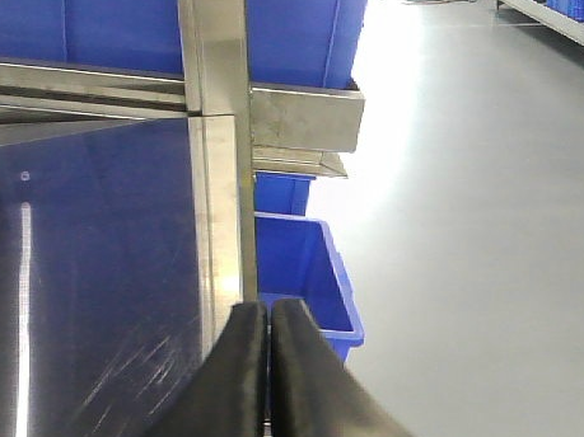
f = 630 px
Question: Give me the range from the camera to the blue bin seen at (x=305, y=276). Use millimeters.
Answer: about 1290 millimeters

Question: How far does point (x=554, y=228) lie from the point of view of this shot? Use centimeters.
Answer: about 190.7 centimeters

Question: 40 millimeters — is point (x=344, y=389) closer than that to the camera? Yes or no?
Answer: no

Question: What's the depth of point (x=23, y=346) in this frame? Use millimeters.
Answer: about 333 millimeters

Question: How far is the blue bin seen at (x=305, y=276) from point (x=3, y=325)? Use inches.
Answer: about 37.9 inches

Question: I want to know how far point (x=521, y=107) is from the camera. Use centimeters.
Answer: about 278.6 centimeters

